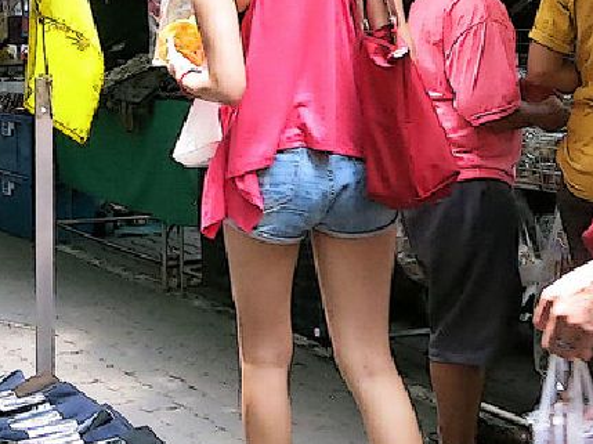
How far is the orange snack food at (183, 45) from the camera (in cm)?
344.4
